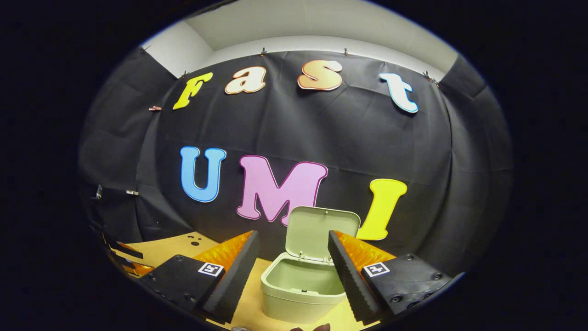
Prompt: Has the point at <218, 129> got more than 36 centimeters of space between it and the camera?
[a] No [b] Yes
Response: b

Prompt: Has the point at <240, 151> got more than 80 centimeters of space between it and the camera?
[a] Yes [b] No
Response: b

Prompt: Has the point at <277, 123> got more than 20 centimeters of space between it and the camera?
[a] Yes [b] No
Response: a

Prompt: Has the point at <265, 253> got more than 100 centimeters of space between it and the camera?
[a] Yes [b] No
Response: b

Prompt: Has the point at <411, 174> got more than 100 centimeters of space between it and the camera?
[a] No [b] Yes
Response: a

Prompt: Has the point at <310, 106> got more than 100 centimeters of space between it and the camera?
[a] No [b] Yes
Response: a

